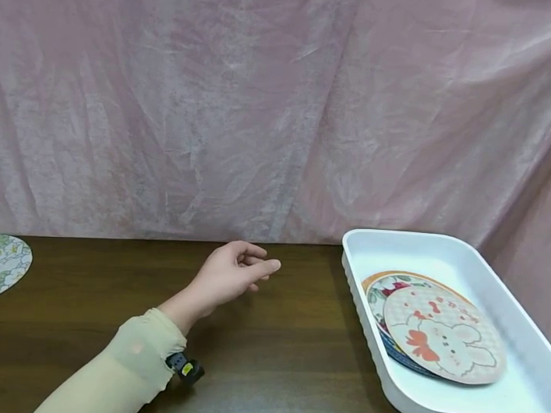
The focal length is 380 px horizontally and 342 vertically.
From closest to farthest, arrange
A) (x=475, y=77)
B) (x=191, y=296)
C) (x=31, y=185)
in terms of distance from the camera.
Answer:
(x=191, y=296)
(x=475, y=77)
(x=31, y=185)

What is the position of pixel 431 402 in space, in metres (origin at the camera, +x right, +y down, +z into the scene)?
(0.192, 0.272, 0.536)

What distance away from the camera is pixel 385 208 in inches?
30.17

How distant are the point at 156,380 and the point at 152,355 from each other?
0.04m

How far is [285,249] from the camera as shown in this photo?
804mm

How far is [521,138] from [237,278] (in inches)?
20.75

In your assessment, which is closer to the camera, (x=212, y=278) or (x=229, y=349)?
(x=212, y=278)

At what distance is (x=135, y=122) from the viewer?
1.773 ft

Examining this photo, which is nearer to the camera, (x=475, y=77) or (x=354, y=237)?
(x=475, y=77)

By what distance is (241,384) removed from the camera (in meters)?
0.55

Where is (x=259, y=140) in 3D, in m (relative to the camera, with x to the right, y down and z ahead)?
(-0.025, -0.115, 0.587)

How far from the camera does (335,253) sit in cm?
81.5

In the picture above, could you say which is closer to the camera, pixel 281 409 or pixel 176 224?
pixel 281 409

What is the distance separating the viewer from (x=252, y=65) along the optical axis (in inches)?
19.23

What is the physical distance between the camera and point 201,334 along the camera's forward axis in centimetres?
59.2

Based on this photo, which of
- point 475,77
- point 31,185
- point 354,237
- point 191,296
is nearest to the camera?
point 191,296

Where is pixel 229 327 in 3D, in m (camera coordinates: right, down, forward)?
(-0.075, 0.214, 0.614)

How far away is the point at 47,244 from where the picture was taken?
701mm

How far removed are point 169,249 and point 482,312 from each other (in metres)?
0.56

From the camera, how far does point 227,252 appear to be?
54.2cm

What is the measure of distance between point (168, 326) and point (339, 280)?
1.260 ft

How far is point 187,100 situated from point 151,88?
5.4cm

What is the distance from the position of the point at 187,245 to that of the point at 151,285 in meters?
0.13
